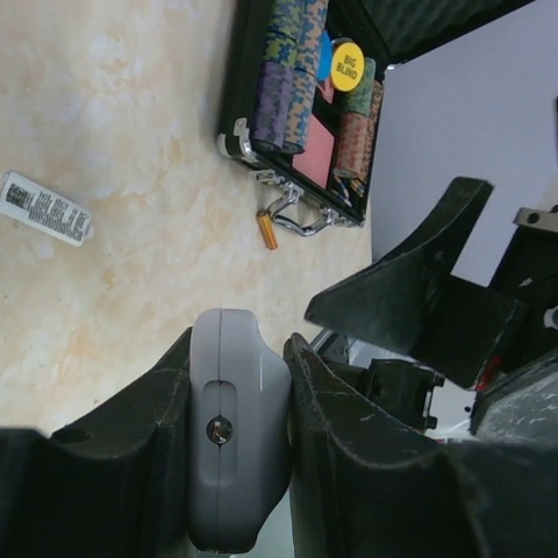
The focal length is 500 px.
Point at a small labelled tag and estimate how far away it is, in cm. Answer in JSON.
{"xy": [27, 202], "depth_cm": 28.2}
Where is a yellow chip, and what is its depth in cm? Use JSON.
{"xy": [349, 58], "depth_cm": 55.3}
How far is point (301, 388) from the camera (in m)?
0.099
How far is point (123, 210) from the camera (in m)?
0.348
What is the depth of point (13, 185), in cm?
27.4
